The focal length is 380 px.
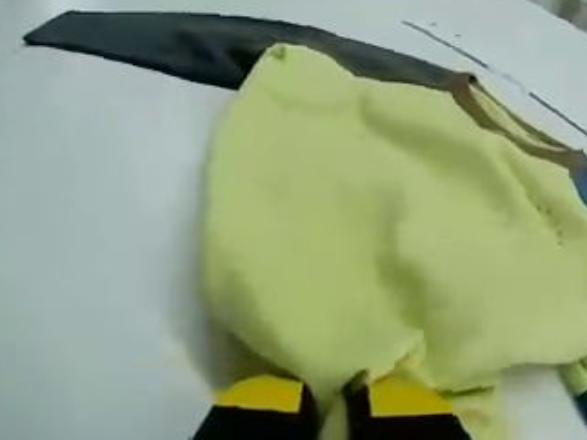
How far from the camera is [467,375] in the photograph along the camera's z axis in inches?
4.38

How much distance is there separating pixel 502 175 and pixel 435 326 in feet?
0.358

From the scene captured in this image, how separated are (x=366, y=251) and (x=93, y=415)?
0.125m

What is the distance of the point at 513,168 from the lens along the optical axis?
205 millimetres

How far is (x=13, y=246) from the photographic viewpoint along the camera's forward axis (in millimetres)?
160

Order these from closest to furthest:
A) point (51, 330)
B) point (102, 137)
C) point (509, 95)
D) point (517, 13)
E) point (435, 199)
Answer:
1. point (51, 330)
2. point (435, 199)
3. point (102, 137)
4. point (509, 95)
5. point (517, 13)

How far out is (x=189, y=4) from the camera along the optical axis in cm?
39.2

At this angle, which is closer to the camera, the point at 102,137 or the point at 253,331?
the point at 253,331

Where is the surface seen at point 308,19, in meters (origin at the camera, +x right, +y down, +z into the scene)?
(0.013, -0.218, 0.376)

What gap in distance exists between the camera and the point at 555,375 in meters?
0.140

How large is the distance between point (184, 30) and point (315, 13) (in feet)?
0.506

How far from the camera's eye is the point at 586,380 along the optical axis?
12.9cm

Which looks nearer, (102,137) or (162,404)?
(162,404)

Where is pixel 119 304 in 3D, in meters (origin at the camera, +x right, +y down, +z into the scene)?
(-0.074, 0.036, 0.148)

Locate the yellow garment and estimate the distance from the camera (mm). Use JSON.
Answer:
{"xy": [389, 228], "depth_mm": 150}

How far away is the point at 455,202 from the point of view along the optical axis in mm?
170

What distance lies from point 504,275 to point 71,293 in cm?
18.4

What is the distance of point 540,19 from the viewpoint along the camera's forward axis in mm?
547
